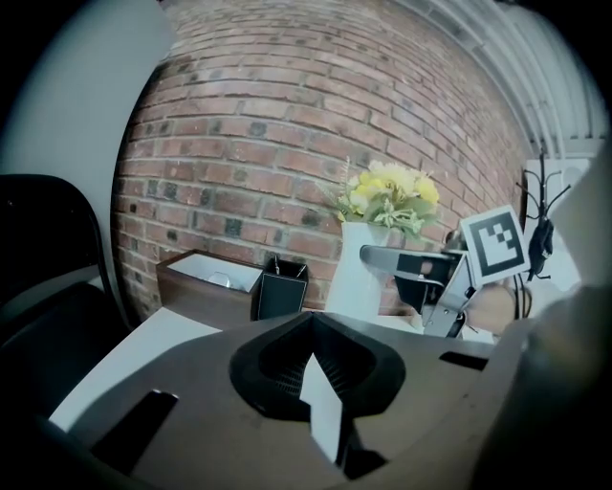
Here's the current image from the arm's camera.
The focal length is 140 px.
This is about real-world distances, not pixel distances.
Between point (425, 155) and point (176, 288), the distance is 66.9 cm.
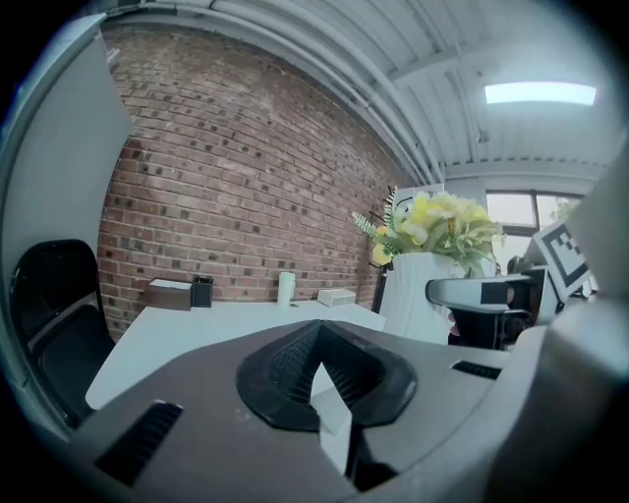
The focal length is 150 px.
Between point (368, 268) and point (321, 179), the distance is 92.9 cm.
